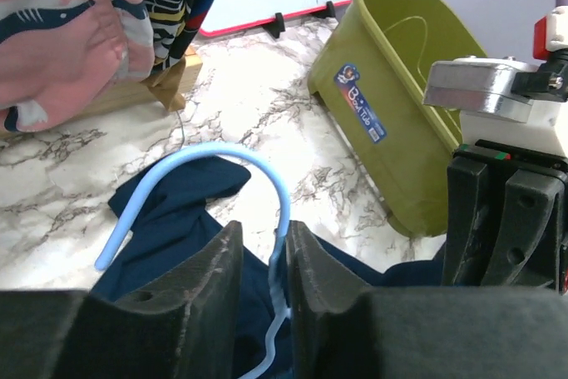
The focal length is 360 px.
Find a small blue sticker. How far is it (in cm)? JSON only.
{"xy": [348, 74], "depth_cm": 51.5}
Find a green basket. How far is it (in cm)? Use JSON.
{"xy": [399, 31], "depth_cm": 66.1}
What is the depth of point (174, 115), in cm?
44.9
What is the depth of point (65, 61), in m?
0.200
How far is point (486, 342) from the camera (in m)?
0.031
